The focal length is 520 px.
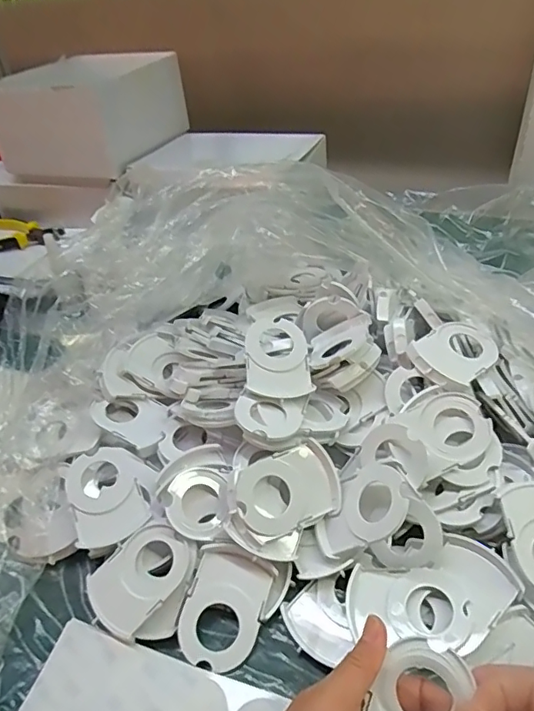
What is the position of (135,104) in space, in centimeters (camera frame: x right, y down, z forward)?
(-18.8, -36.1, 74.0)

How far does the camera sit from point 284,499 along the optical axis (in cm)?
39.0

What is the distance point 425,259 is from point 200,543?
1.095 feet

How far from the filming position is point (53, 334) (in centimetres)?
45.3

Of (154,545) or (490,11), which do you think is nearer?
(154,545)

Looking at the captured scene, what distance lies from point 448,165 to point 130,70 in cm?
118.2

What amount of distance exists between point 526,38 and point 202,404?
4.790 ft

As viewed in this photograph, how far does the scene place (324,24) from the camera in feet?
5.22

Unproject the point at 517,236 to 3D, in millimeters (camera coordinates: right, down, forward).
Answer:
(271, -129, 558)

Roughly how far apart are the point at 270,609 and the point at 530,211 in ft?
1.54

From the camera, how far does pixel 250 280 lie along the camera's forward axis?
596 millimetres

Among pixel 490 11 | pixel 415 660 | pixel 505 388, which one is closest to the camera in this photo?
pixel 415 660

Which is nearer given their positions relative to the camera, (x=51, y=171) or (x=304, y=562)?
(x=304, y=562)

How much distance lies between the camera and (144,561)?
0.38 meters

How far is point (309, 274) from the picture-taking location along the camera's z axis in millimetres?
616

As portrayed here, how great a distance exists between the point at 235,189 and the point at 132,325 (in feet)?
0.65

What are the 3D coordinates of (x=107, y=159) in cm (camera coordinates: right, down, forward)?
(-23.0, -28.2, 74.3)

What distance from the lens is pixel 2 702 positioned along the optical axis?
1.115 feet

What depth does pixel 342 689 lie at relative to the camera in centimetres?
26.9

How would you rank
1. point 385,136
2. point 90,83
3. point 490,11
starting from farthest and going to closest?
point 385,136
point 490,11
point 90,83

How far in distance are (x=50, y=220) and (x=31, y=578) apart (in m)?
0.58

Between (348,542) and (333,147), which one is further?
(333,147)

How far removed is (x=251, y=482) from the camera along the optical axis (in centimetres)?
37.8
